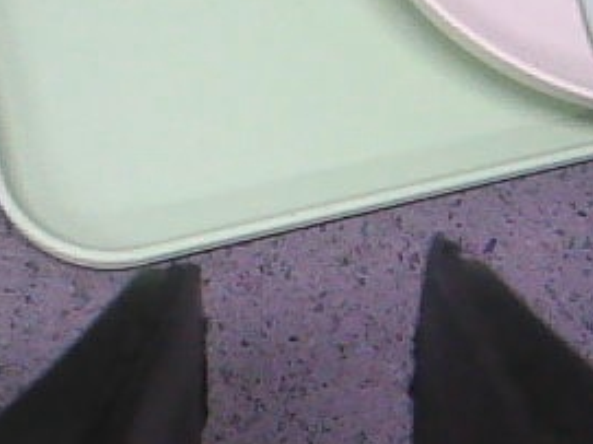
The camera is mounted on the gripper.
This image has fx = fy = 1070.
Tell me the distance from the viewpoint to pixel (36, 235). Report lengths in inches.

About 11.6 inches.

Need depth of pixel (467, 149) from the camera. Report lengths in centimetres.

About 34.6 centimetres.

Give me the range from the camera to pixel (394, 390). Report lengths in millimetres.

About 312 millimetres.

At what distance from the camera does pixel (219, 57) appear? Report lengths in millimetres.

About 344 millimetres.

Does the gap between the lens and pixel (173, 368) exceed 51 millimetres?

Yes.

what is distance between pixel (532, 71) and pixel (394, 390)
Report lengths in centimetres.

About 10.5 centimetres.

